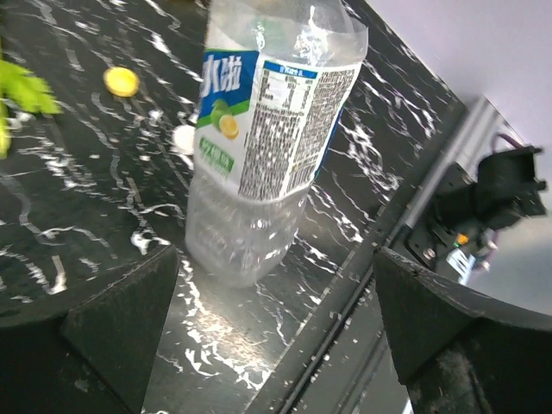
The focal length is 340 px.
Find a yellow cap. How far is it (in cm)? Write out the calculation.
Pixel: (122, 81)
Edges: (121, 67), (121, 96)
Size in pixels = 96 - 67 = 29 px
True size ≈ 3.4 cm
Distance from the camera = focal length · true size / size in pixels = 340 · 3.4 / 29 = 39.9 cm
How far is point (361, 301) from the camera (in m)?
0.423
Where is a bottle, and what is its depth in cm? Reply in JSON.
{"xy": [282, 59], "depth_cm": 12.5}
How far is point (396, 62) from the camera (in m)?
0.590
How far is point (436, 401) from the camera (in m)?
0.089
